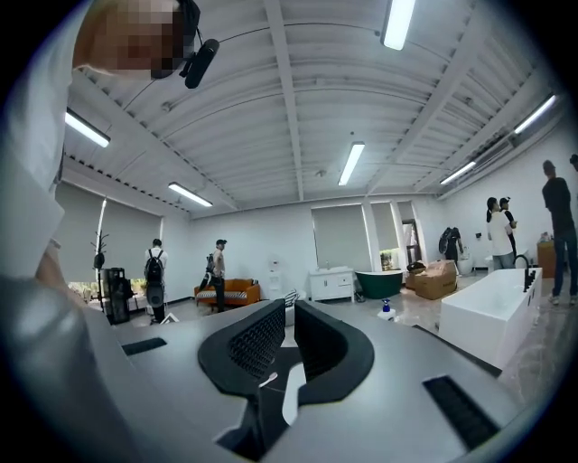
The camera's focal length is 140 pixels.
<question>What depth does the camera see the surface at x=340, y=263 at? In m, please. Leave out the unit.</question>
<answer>3.48</answer>
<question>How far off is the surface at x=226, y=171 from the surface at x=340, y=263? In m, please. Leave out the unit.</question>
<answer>3.46</answer>
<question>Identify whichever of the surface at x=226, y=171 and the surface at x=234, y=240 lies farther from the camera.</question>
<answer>surface at x=234, y=240</answer>
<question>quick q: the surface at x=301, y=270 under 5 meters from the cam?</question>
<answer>Yes</answer>
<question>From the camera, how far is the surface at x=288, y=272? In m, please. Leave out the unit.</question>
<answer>3.47</answer>
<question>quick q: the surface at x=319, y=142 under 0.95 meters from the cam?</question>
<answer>No</answer>
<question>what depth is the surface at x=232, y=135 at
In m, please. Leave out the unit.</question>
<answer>1.58</answer>
